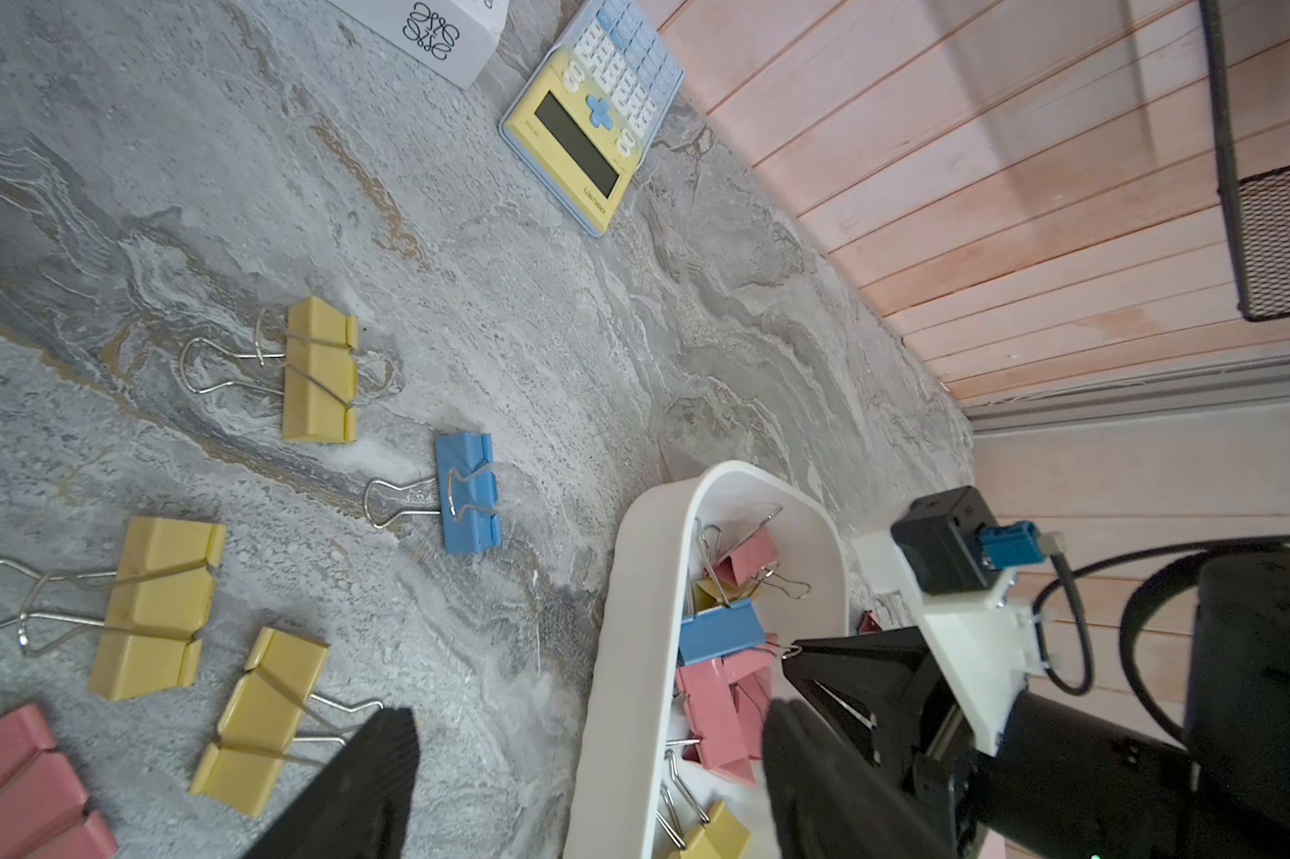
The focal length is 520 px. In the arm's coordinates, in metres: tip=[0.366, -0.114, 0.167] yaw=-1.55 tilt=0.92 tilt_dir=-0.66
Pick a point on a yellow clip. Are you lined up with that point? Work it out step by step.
Yellow clip: pixel (166, 584)
Where the gripper would land if lowered straight down: (353, 623)
Offset right in the image: about -0.062 m
Offset up in the image: about 0.018 m
Image right, in the arm's axes = (cos(yaw), sin(yaw)) = (cos(-1.55), sin(-1.55)) = (0.021, -1.000)
Image up, in the arm's axes = (-sin(yaw), cos(yaw)) = (1.000, 0.021)
Move = offset right * image right + offset up * image up = -0.062 * (0.021, -1.000) + 0.018 * (1.000, 0.021) = (0.017, 0.062) m
Target = tip + move = (0.366, -0.114) + (0.017, 0.062) = (0.383, -0.052) m
Length of the move = sqrt(0.017^2 + 0.062^2) = 0.064 m
Lined up (within 0.02 m)? 0.064 >= 0.02, so no
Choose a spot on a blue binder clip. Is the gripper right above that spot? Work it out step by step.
Blue binder clip: pixel (466, 484)
Where the gripper would land if lowered straight down: (353, 623)
Offset right in the image: about 0.036 m
Offset up in the image: about 0.052 m
Image right, in the arm's axes = (cos(yaw), sin(yaw)) = (cos(-1.55), sin(-1.55)) = (0.021, -1.000)
Image up, in the arm's axes = (-sin(yaw), cos(yaw)) = (1.000, 0.021)
Move = offset right * image right + offset up * image up = 0.036 * (0.021, -1.000) + 0.052 * (1.000, 0.021) = (0.053, -0.035) m
Target = tip + move = (0.366, -0.114) + (0.053, -0.035) = (0.419, -0.149) m
Length of the move = sqrt(0.053^2 + (-0.035)^2) = 0.064 m
Lined up (within 0.02 m)? 0.064 >= 0.02, so no
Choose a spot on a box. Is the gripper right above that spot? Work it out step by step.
Box: pixel (429, 0)
Where the gripper would land if lowered straight down: (353, 623)
Offset right in the image: about 0.001 m
Offset up in the image: about 0.246 m
Image right, in the arm's axes = (cos(yaw), sin(yaw)) = (cos(-1.55), sin(-1.55)) = (0.021, -1.000)
Image up, in the arm's axes = (-sin(yaw), cos(yaw)) = (1.000, 0.021)
Move = offset right * image right + offset up * image up = 0.001 * (0.021, -1.000) + 0.246 * (1.000, 0.021) = (0.246, 0.004) m
Target = tip + move = (0.366, -0.114) + (0.246, 0.004) = (0.612, -0.110) m
Length of the move = sqrt(0.246^2 + 0.004^2) = 0.246 m
Lined up (within 0.02 m)? 0.246 >= 0.02, so no
